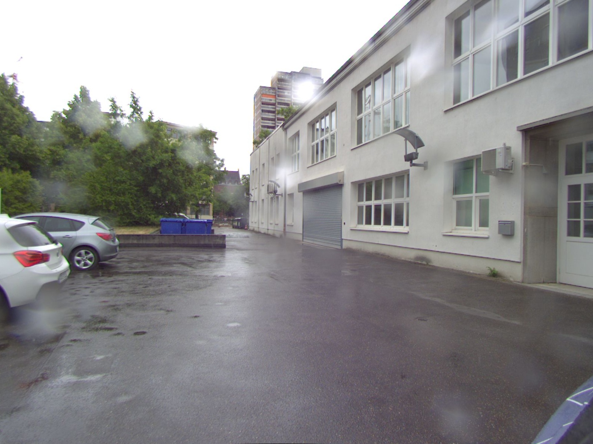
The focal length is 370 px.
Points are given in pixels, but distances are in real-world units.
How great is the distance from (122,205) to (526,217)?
2131 centimetres

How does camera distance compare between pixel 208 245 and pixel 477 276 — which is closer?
pixel 477 276

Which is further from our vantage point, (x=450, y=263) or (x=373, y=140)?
(x=373, y=140)

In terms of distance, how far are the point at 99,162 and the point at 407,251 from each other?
21360 mm

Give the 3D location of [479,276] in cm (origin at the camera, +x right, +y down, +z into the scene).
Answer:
(456, 131, 938)

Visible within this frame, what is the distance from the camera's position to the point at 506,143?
915 cm

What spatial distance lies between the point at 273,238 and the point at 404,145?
15200mm

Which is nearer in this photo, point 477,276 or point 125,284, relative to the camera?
point 125,284

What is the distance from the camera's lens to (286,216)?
93.7ft

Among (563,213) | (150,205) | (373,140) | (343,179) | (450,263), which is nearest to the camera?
(563,213)

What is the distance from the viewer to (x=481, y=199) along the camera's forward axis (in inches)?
411

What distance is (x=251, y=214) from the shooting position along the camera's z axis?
4266 centimetres

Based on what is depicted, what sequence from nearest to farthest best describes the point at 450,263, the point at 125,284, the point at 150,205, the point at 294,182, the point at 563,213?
the point at 125,284, the point at 563,213, the point at 450,263, the point at 150,205, the point at 294,182

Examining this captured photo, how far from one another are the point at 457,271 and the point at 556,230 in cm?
248

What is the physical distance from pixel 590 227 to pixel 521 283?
111 inches

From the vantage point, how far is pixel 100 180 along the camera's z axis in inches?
860

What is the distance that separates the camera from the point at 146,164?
22617mm

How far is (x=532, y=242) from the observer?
8.66 metres

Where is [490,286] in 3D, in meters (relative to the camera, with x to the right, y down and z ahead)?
(4.26, 1.36, 8.26)

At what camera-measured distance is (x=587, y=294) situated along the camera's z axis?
715 cm

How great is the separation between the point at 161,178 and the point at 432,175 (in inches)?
673

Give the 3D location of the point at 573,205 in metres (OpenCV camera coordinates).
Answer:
(6.42, -0.38, 8.79)

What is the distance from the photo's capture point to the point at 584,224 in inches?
324
